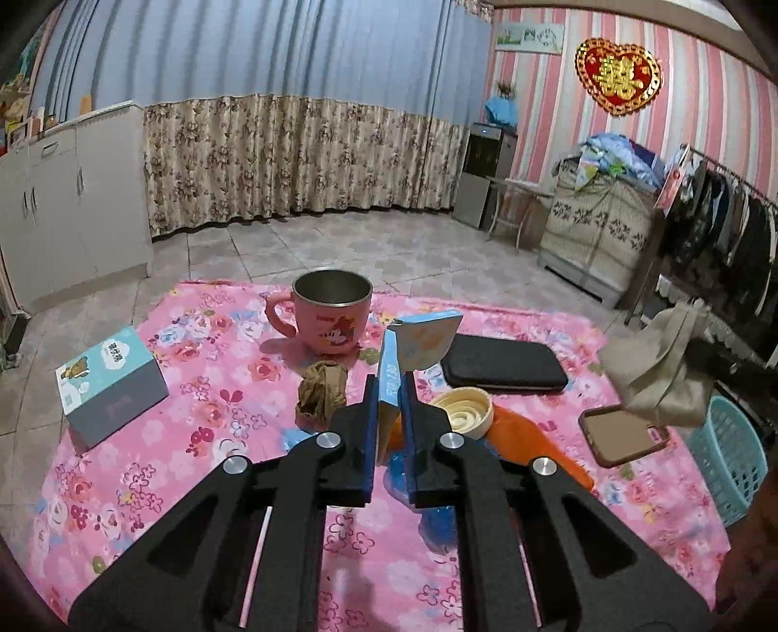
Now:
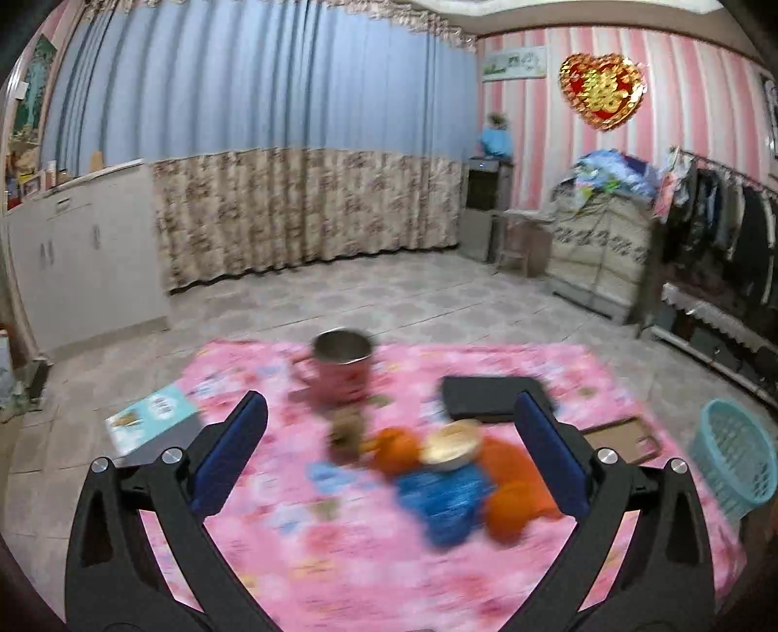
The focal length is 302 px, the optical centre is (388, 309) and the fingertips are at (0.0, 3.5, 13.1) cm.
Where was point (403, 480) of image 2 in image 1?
[396, 457]
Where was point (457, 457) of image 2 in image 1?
[469, 429]
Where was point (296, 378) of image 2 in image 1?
[274, 324]
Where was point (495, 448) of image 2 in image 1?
[506, 423]
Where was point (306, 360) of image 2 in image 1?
[287, 303]
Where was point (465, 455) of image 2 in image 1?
[477, 428]
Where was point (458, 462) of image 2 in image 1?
[469, 435]
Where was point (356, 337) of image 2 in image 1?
[351, 277]
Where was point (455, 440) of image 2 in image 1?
[460, 409]
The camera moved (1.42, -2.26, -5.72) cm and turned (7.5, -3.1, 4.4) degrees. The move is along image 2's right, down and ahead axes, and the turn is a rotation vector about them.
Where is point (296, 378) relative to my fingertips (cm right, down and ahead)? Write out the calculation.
Match in image 1: (274, 324)
Lens distortion: small
Corrected for the turn = (274, 324) rotated by (-7.5, 3.1, -4.4) degrees = (294, 372)
Parallax in y = 372 - 378 = -6 px, too small to triangulate
Depth by eye ≈ 35.6 cm
Right of the camera ≈ -11.5 cm
Down from the camera ≈ 8.6 cm
From the fingertips = (right, down, depth) - fingertips = (-11.5, 8.6, 35.6) - (0.0, 3.5, 13.1) = (-11.5, 5.1, 22.5) cm
Would closing now pinch that exact spot? no
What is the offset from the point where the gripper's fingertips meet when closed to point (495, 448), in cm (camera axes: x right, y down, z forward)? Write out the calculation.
Match in image 1: (506, 423)
Lens distortion: noticeable, but triangulation still works here
Corrected for the turn = (506, 423) rotated by (-7.5, 3.1, -4.4) degrees = (544, 463)
Parallax in x = 544 - 495 = 49 px
Pixels from centre = 544 - 388 = 156 px
Depth = (focal length * move right - pixels from centre * move ahead) / parallax = (302 * 1.42 - 156 * (-5.72)) / 49 = (428.84 - (-892.32)) / 49 = 1321.16 / 49 = 27.0 cm
Right of the camera ≈ 10.8 cm
Down from the camera ≈ 14.3 cm
From the fingertips = (right, down, depth) - fingertips = (10.8, 14.3, 27.0) - (0.0, 3.5, 13.1) = (10.8, 10.8, 13.9) cm
Would closing now pinch that exact spot? no
